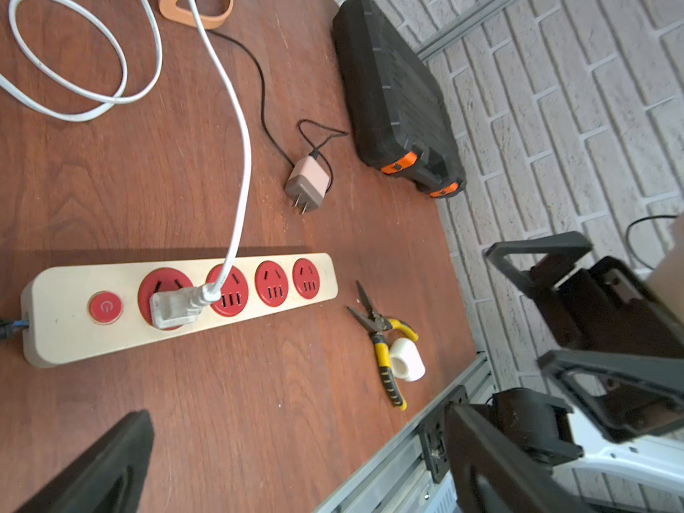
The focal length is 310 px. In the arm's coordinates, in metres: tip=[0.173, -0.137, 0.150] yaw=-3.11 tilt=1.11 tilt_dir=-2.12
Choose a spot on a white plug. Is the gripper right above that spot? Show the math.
White plug: pixel (176, 308)
Going straight down, the gripper lands at: (122, 396)
Gap right in the image ≈ 0.001 m
Gap up in the image ≈ 0.043 m
Image right, in the arm's axes = (cos(yaw), sin(yaw)) = (cos(-3.11), sin(-3.11)) = (-1.000, -0.032)
Image up, in the arm's axes = (-sin(yaw), cos(yaw)) = (0.032, -1.000)
Move = gap right × image right + gap up × image up = 0.001 × (-1.000, -0.032) + 0.043 × (0.032, -1.000) = (0.000, -0.043) m
Target = tip + move = (0.173, -0.137) + (0.000, -0.043) = (0.173, -0.180) m
Distance to move = √(0.000² + (-0.043)²) = 0.043 m
Lined up (within 0.02 m)? 0.043 ≥ 0.02, so no
